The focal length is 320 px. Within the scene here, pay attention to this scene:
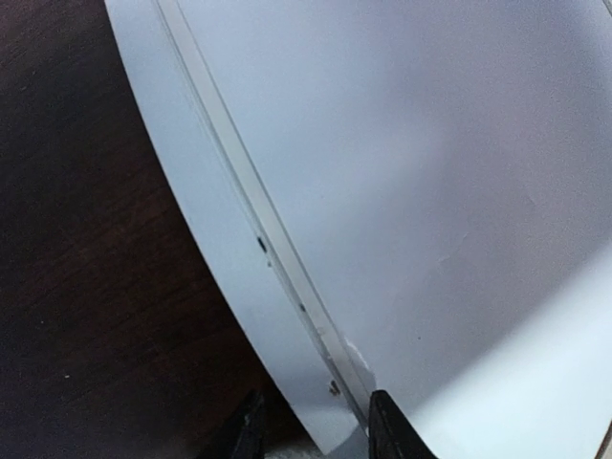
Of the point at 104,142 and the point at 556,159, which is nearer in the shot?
the point at 104,142

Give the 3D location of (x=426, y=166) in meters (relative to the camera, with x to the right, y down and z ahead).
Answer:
(0.038, -0.025, 0.103)

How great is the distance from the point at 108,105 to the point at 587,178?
21.1 cm

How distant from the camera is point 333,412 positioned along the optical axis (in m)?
0.093

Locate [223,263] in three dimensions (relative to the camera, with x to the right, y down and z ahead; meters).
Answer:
(-0.026, 0.007, 0.091)

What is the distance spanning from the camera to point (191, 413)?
9.0 cm

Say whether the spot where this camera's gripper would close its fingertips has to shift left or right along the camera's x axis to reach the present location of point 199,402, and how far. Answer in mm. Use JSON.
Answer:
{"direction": "left", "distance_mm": 38}

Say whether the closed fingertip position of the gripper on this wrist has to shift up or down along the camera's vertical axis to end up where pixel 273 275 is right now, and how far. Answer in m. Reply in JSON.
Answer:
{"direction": "up", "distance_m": 0.042}

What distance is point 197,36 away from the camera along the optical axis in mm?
88

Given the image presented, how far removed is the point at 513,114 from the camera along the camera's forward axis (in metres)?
0.111

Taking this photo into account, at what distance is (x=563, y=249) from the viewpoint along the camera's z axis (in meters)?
0.115

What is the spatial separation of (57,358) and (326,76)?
0.435ft

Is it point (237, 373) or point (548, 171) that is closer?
point (237, 373)

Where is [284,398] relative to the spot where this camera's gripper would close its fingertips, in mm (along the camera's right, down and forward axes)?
(-10, -2, 0)

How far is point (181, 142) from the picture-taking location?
3.50 inches

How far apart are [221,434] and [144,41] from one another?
12.3cm

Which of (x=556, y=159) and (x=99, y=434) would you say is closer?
(x=99, y=434)

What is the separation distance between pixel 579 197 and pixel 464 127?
77 mm

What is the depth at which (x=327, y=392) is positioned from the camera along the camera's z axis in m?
0.093

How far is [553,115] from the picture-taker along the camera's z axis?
11.6 centimetres

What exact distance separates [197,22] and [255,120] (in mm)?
44

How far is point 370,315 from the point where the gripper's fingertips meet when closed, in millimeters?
34

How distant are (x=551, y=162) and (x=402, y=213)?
8.4cm

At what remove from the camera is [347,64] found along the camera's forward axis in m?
0.097

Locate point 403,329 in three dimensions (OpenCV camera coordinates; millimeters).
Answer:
(29, 29, 98)
